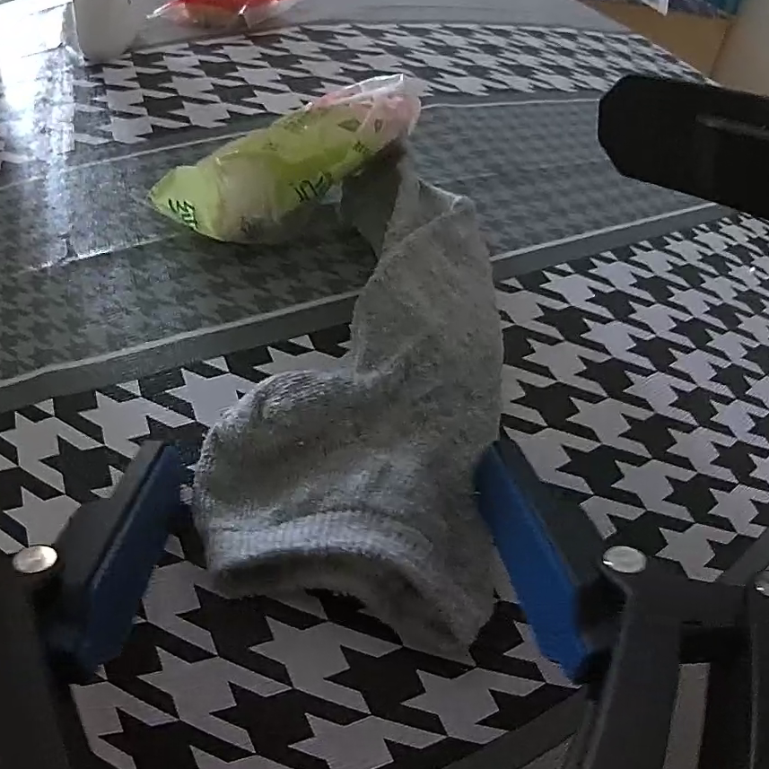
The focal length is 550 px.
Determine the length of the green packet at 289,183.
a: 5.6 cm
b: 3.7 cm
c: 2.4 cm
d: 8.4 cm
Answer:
d
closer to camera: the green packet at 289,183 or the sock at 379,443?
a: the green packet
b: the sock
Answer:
b
